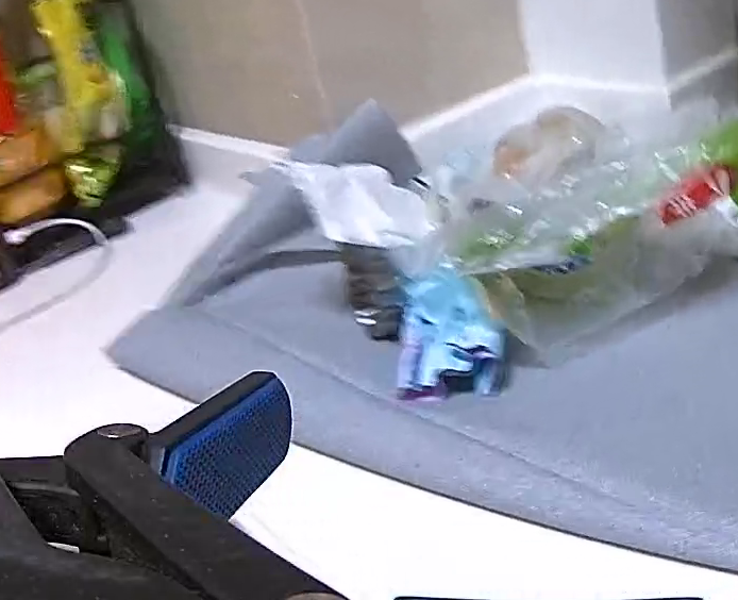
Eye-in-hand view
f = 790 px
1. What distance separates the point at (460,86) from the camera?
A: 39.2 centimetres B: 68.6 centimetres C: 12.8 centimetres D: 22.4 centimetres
B
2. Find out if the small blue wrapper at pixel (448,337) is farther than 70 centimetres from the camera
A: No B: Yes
A
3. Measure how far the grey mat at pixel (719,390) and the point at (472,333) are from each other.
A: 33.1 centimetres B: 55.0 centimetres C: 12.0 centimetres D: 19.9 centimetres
C
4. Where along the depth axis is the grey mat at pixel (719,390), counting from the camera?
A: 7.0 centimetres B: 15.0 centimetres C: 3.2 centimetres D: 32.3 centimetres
D
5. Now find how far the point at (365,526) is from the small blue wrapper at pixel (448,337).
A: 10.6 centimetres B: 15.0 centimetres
A
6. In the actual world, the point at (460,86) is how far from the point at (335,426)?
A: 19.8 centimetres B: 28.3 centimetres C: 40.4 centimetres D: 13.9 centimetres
C
